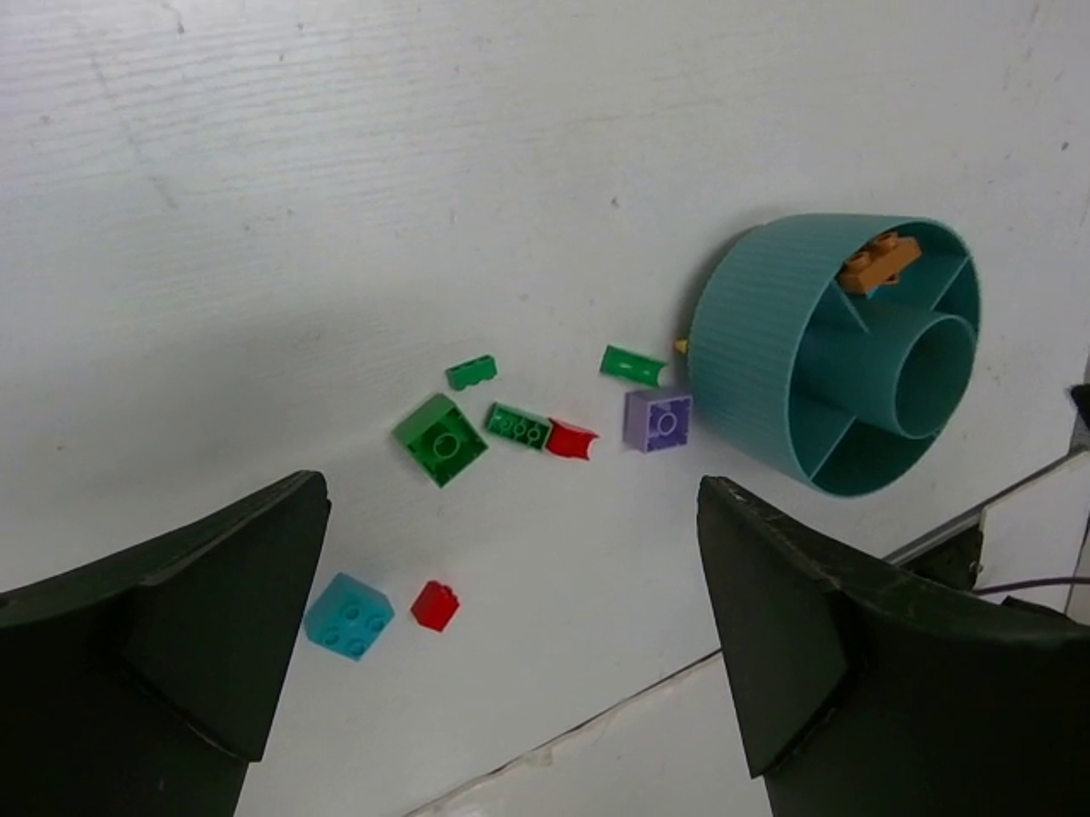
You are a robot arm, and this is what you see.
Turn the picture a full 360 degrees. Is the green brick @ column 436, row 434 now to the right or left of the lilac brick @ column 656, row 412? left
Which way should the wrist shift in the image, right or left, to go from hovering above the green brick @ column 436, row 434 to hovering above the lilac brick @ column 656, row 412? right
